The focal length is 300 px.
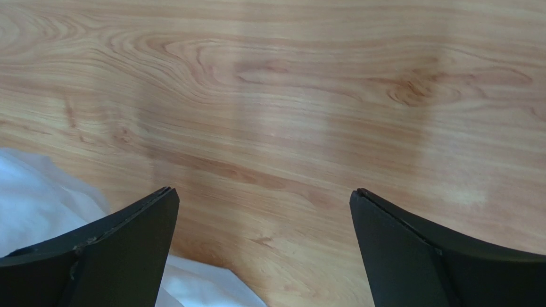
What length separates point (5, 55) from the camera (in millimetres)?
388

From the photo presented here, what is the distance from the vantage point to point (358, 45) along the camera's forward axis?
225 millimetres

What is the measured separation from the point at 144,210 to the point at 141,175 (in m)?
0.249

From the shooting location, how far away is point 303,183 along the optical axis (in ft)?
0.873

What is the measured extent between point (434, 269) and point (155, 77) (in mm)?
295

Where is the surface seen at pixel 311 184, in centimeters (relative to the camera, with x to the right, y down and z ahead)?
(3.3, 2.7, 26.3)

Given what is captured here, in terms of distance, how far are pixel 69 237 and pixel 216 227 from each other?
23.6 cm

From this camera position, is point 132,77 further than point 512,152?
Yes

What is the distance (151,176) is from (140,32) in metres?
0.151

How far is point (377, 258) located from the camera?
11.5 centimetres

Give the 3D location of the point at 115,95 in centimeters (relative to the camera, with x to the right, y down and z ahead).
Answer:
(-17.4, -6.4, 32.9)

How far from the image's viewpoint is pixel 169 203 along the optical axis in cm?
14.0

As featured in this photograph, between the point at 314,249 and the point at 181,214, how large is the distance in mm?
150

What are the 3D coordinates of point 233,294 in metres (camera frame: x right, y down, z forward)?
(-0.043, 0.152, 0.323)

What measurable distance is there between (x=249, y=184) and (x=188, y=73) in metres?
0.119

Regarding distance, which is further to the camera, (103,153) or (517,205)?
(103,153)

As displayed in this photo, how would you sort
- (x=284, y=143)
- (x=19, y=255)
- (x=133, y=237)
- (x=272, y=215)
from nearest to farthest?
(x=19, y=255) → (x=133, y=237) → (x=284, y=143) → (x=272, y=215)

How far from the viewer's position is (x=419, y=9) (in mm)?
206

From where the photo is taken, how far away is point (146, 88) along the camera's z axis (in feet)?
1.015

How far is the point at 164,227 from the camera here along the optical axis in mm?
132

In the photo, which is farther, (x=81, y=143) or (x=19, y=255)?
(x=81, y=143)

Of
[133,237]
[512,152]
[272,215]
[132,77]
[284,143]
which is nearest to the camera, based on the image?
[133,237]

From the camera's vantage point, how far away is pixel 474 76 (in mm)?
203
